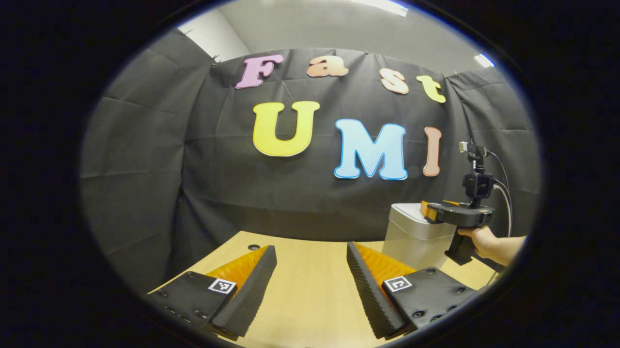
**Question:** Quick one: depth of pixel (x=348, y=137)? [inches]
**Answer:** roughly 26.2 inches

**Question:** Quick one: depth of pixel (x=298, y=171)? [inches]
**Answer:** roughly 27.6 inches

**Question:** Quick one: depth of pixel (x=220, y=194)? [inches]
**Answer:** roughly 29.2 inches

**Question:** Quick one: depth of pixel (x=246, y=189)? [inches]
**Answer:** roughly 28.5 inches

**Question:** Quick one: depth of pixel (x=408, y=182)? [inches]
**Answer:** roughly 24.5 inches

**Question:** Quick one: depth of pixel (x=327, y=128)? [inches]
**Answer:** roughly 26.8 inches

